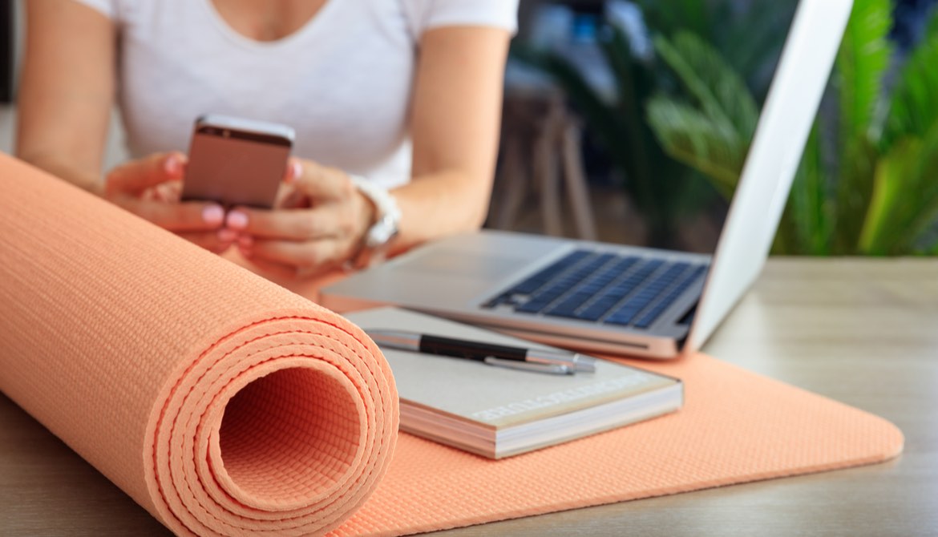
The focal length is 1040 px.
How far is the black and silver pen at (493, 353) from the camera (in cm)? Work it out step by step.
Opposite edges: (370, 337), (595, 368)
True span across the line of sight ≈ 13.7 cm
Span in pixels = sqrt((595 - 370)^2 + (368 - 337)^2) = 227 px
Distance from the camera = focal length * true span / span in pixels = 1040 * 13.7 / 227 = 62.8 cm
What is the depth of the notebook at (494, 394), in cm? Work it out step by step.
Opposite edges: (345, 316), (682, 403)
True span across the line of sight ≈ 19.2 cm
Span in pixels = sqrt((682 - 345)^2 + (403 - 316)^2) = 348 px
Distance from the camera = focal length * true span / span in pixels = 1040 * 19.2 / 348 = 57.4 cm
